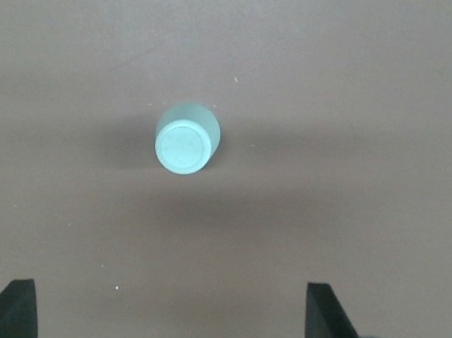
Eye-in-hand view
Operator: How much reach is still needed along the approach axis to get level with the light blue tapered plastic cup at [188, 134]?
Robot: 30.0cm forward.
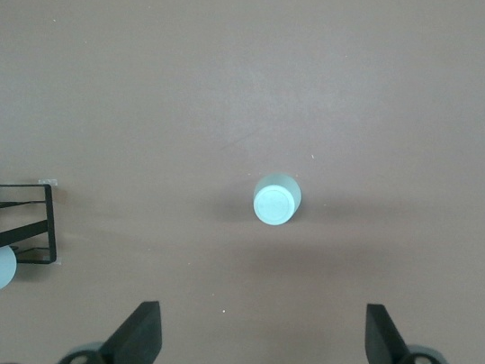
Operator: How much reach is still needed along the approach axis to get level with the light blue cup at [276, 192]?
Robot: 31.0cm forward.
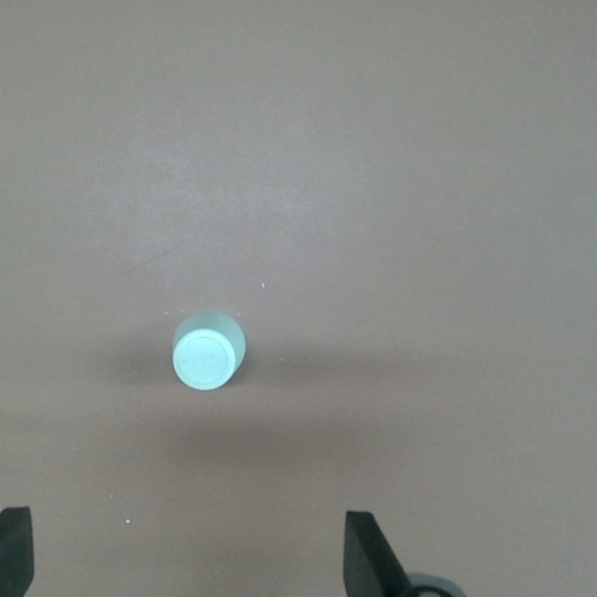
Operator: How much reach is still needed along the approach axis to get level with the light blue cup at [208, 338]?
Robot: 31.3cm forward.
